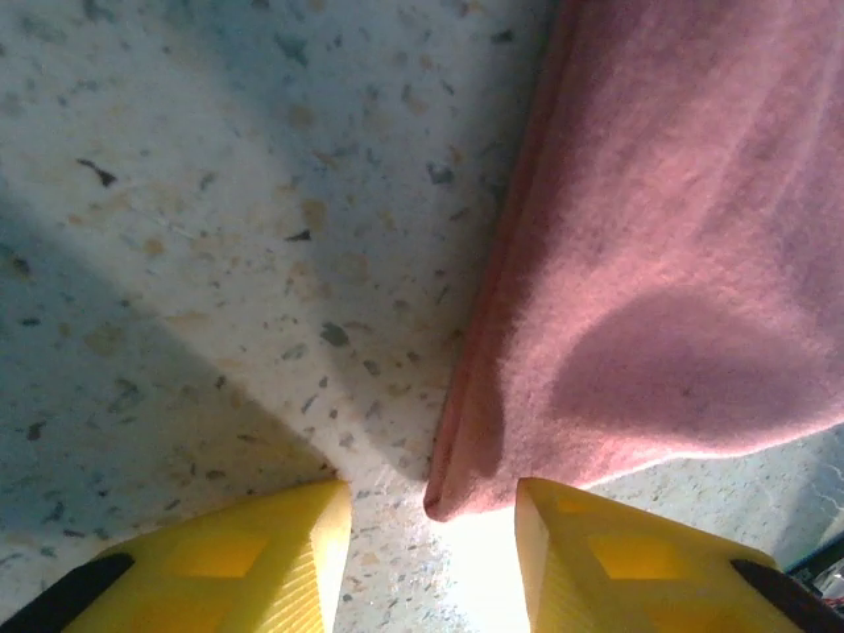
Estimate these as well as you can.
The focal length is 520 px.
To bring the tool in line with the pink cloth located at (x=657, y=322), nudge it right.
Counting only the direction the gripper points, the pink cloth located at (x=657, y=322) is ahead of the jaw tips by 24 millimeters.
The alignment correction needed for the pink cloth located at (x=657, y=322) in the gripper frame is 45 millimeters to the right and 25 millimeters up.
